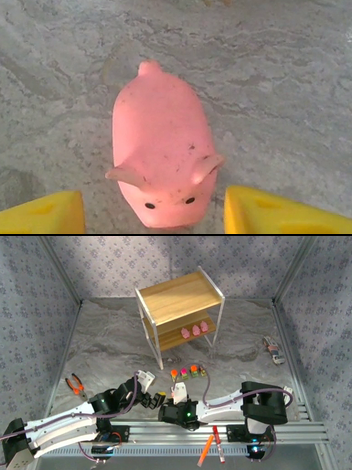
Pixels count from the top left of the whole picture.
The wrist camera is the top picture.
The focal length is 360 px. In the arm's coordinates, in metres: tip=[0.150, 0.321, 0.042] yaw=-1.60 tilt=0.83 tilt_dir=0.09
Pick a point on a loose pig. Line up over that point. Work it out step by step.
Loose pig: at (163, 153)
Spot straight below the gripper: (155, 206)
Gap right in the picture ≈ 0.003 m
Gap up in the picture ≈ 0.014 m
Picture right, in the arm's axes = (cos(yaw), sin(yaw)) = (cos(-1.60), sin(-1.60)) = (-0.029, -1.000)
Picture up, in the arm's axes = (-sin(yaw), cos(yaw)) = (1.000, -0.029)
Move = gap right × picture right + gap up × picture up = 0.003 × (-0.029, -1.000) + 0.014 × (1.000, -0.029) = (0.014, -0.003) m
Goal = tip + move = (0.150, 0.321) + (0.014, -0.003) = (0.164, 0.318) m
Length of the move = √(0.014² + (-0.003)²) = 0.014 m
Lined up already (within 0.02 m)? 0.014 < 0.02, so yes
